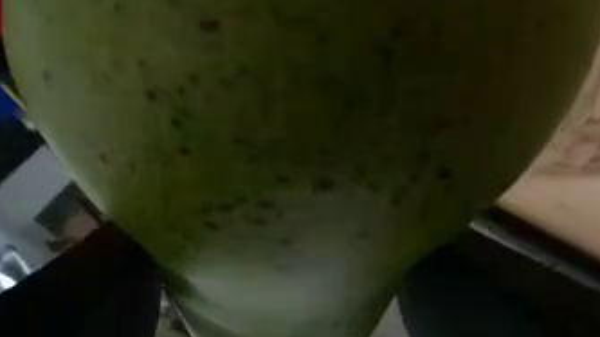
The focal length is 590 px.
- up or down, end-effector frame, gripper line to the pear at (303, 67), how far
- Up 40 millimetres
